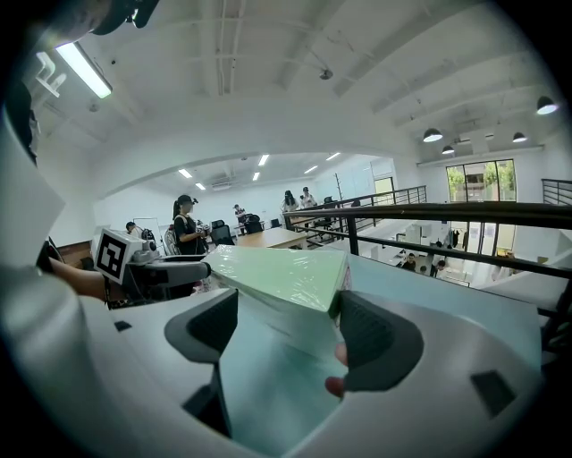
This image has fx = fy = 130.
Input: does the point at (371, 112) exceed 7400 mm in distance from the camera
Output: no
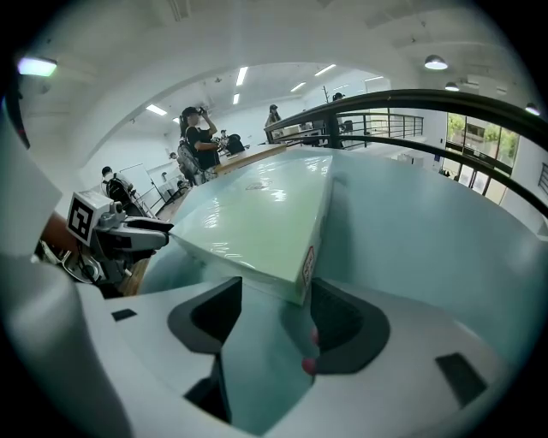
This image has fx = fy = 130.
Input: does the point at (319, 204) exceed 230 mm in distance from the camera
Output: no
